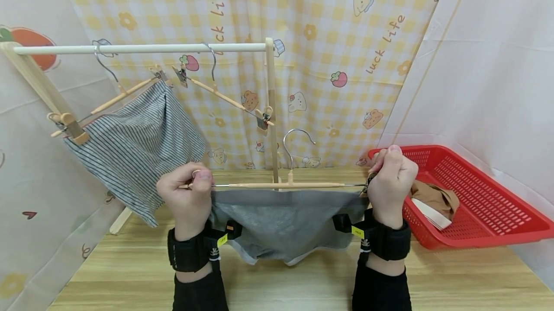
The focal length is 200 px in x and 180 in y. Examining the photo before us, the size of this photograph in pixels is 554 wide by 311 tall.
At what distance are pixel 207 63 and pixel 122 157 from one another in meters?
0.30

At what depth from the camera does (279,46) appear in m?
0.49

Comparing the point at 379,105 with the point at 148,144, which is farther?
the point at 379,105

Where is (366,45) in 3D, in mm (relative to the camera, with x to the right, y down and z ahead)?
(204, -288, 478)

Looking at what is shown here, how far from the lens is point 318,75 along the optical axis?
19.61 inches

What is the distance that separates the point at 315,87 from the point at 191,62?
31.6 cm

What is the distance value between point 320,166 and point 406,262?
37.7cm

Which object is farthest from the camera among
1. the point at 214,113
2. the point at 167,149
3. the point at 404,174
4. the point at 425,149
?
the point at 425,149

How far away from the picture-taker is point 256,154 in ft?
2.31

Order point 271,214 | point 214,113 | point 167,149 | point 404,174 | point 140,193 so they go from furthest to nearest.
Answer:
point 214,113, point 167,149, point 140,193, point 271,214, point 404,174

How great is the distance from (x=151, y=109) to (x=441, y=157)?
2.746 feet

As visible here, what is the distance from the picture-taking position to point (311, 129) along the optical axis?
62.1cm

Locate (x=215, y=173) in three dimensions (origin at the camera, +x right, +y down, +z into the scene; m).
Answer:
(-0.222, 0.071, 0.696)

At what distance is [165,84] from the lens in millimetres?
477

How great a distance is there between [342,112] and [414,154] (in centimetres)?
33.2

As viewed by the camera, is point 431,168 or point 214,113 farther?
point 431,168

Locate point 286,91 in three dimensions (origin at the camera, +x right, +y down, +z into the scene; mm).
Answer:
(16, -194, 548)

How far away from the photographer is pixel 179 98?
1.862 ft

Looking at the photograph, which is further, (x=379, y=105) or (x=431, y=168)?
(x=431, y=168)

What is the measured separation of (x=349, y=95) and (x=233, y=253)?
525 millimetres

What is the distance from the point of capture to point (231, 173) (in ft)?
2.34

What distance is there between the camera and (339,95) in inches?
20.95

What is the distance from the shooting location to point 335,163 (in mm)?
714
